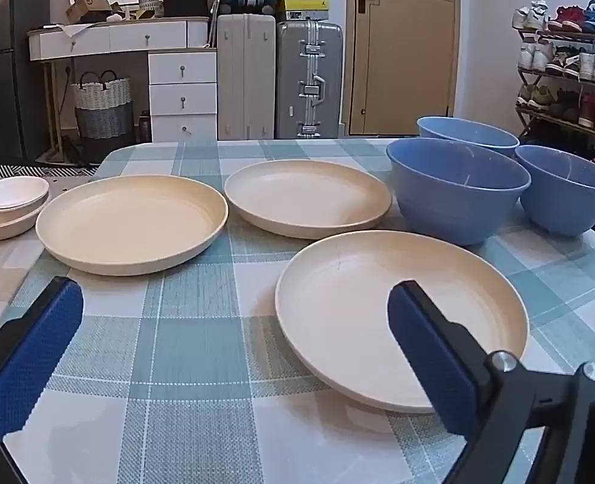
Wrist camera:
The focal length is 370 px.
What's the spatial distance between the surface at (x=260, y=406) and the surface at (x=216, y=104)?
approx. 220 centimetres

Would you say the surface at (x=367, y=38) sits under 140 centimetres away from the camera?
nope

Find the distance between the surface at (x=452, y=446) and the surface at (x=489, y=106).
approx. 332 centimetres

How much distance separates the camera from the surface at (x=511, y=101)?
approx. 251 centimetres

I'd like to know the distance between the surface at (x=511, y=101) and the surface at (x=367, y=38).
approx. 133 centimetres

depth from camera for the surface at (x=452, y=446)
approx. 20 centimetres

